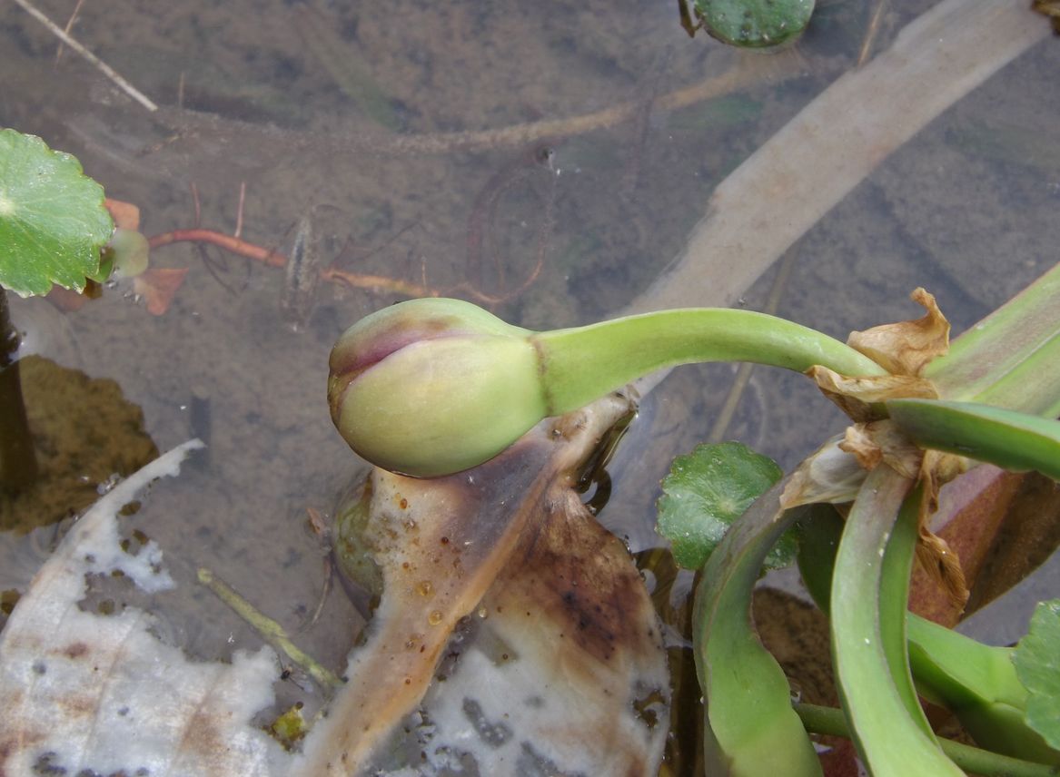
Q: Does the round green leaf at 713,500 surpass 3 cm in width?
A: no
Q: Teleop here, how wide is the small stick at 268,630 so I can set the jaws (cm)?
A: roughly 0.3 cm
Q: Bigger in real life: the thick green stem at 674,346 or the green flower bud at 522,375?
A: the green flower bud
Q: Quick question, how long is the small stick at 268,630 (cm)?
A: roughly 2.7 cm
